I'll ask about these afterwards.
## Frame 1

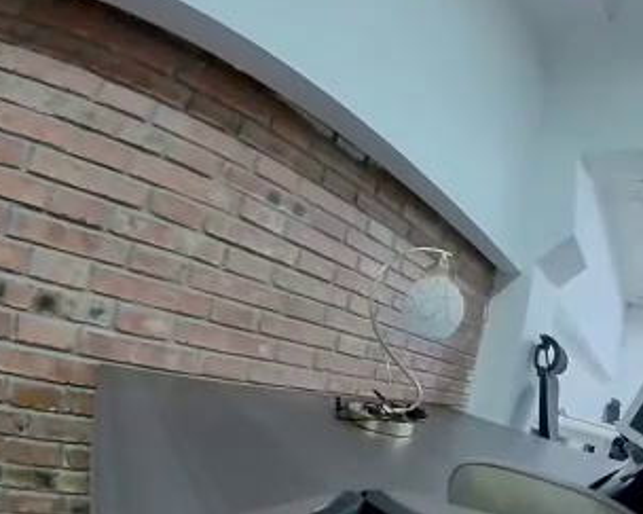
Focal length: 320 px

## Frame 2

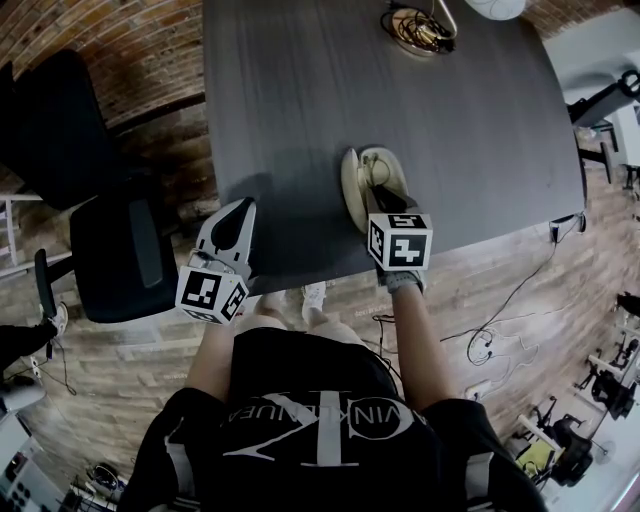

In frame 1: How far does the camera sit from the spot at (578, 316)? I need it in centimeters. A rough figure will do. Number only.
217
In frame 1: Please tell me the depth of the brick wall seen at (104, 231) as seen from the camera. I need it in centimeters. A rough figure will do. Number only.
57
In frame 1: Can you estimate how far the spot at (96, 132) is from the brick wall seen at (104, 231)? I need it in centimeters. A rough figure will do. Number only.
20
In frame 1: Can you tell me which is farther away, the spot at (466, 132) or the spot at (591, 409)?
spot at (591, 409)
